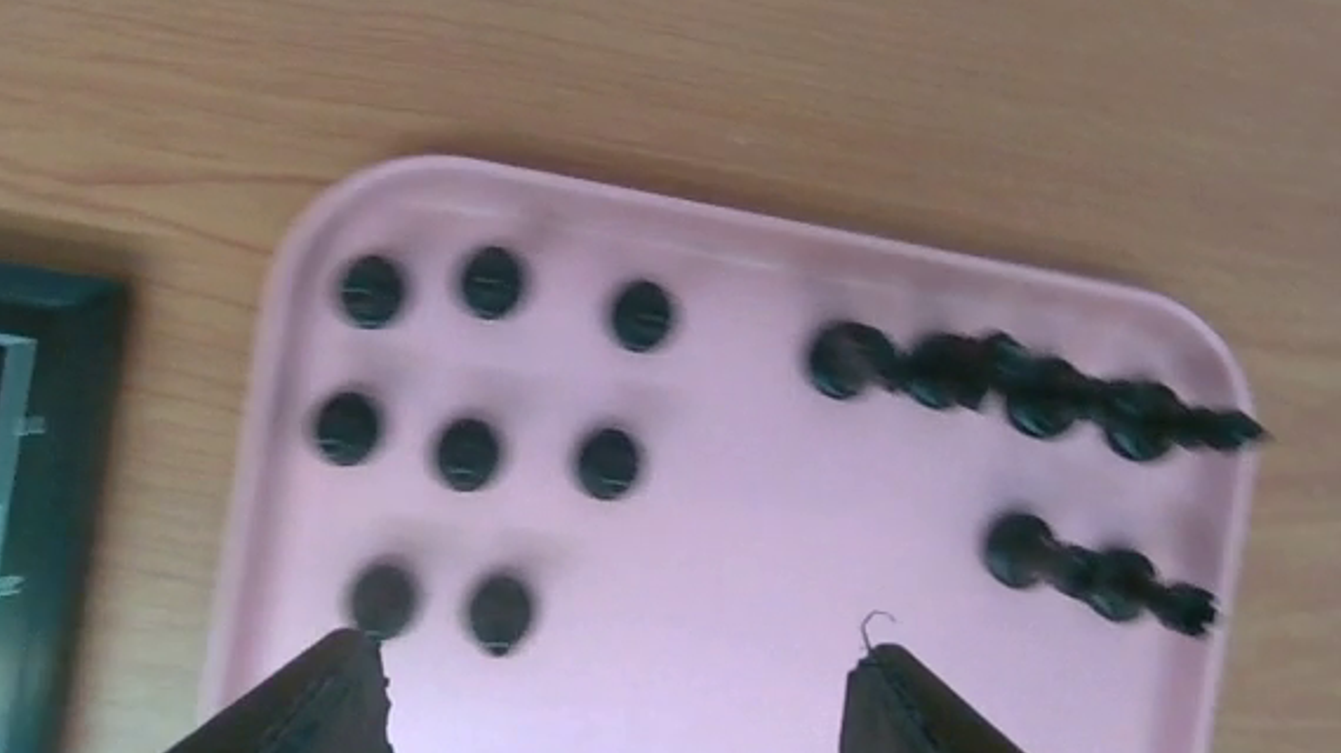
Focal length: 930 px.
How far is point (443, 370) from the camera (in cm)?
20.0
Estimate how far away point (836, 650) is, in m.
0.21
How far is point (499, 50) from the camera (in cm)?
20.4
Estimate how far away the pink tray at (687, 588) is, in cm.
20.7
